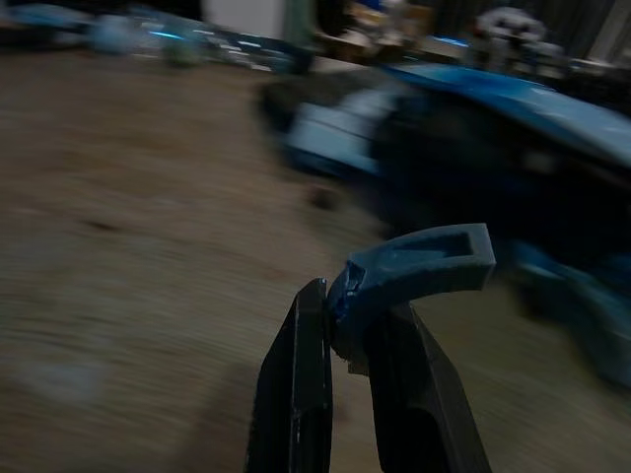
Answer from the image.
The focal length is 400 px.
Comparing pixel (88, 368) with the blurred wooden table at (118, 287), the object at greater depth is the blurred wooden table at (118, 287).
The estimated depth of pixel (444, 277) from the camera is 75 millimetres.
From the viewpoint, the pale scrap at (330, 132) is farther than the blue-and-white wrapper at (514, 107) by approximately 93 millimetres.
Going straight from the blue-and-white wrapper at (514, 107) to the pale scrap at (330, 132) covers 132 millimetres.
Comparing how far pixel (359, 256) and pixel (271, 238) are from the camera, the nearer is pixel (359, 256).
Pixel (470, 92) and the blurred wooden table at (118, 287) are 208 millimetres apart.
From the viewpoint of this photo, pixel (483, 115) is 220 millimetres away.
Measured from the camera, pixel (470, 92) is 224 millimetres away.
